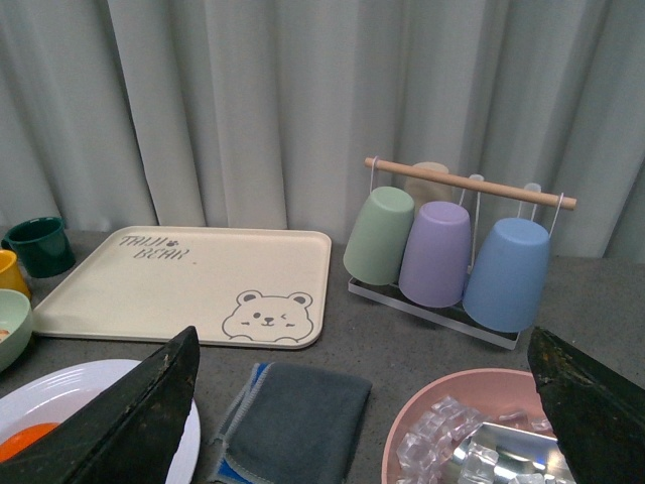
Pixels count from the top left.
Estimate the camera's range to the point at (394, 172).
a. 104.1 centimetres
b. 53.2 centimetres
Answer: b.
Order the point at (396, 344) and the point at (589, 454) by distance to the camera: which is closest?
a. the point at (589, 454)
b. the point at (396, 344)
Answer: a.
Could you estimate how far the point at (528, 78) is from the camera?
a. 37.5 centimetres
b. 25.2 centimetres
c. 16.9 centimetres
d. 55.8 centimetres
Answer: d.
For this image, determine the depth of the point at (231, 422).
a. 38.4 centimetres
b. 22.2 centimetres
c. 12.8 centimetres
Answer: a.
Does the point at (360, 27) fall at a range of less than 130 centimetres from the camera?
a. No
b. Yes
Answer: b.
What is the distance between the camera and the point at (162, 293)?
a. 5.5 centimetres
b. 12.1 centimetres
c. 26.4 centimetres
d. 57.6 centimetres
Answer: d.
